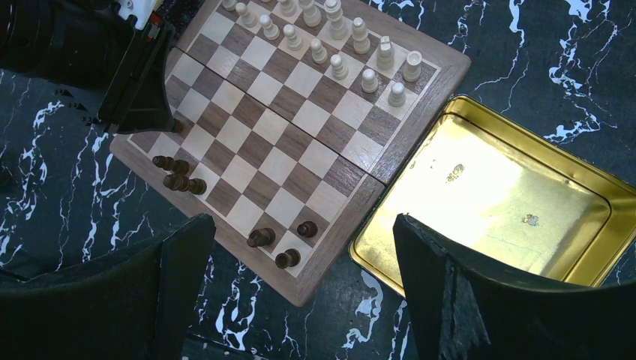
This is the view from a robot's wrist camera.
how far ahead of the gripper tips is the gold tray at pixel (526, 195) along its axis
Approximately 9.7 centimetres
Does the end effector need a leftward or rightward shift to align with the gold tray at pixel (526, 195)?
Right
